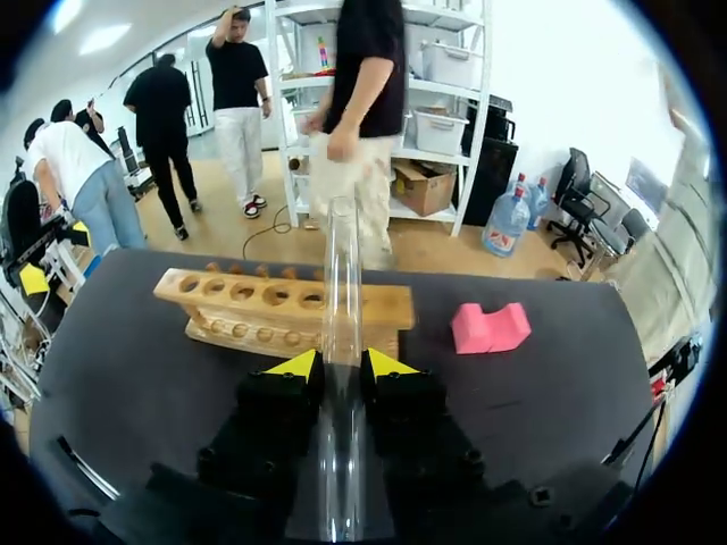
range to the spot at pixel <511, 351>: 22.2 cm
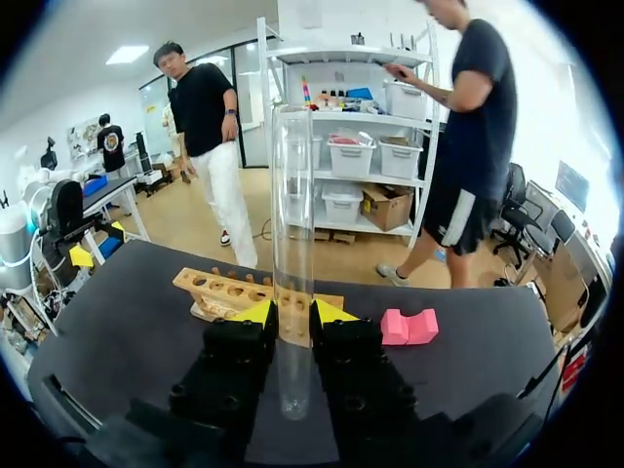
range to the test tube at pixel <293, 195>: 10.0 cm
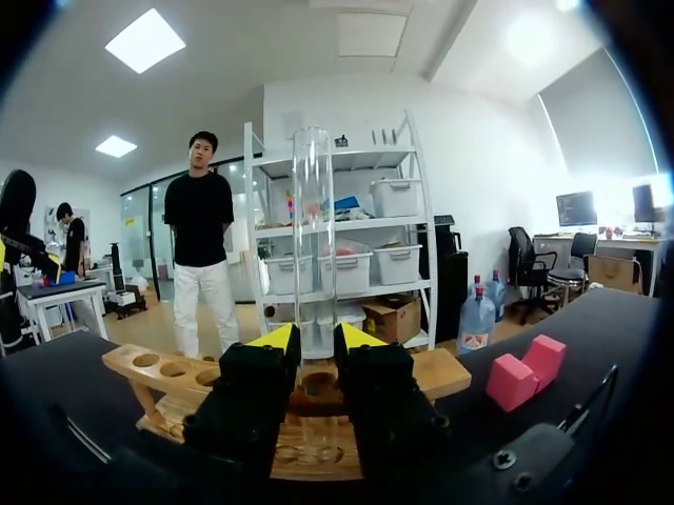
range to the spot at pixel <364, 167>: 171.8 cm
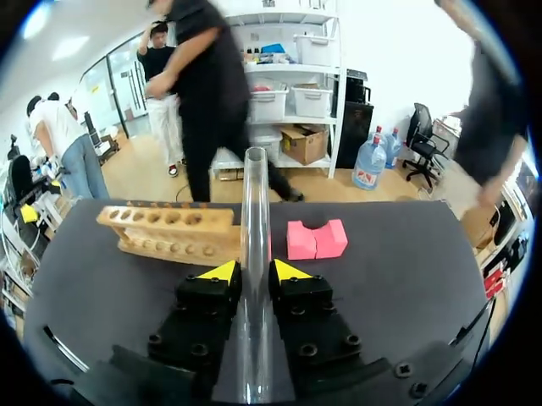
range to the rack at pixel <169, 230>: 19.1 cm
